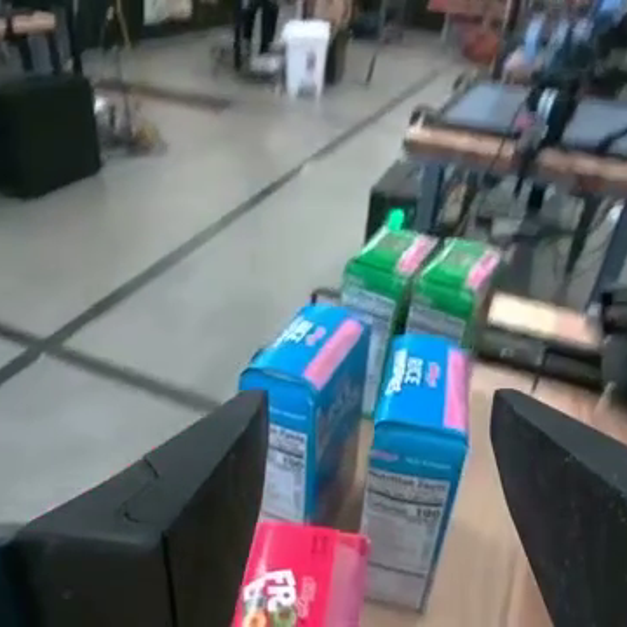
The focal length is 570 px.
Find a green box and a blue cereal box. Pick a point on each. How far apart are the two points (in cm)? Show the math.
Green box: at (446, 314), depth ≈ 34.6 cm
Blue cereal box: at (420, 444), depth ≈ 23.4 cm
Difference in the image plane ≈ 6.4 cm
Depth difference = 34.6 − 23.4 = 11.2 cm
Straight-line distance = √(difference in the image plane² + depth difference²) = √(6.4² + 11.2²) = 12.9 cm
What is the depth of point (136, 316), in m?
2.259
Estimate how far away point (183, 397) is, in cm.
186.5
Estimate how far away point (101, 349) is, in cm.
205.2
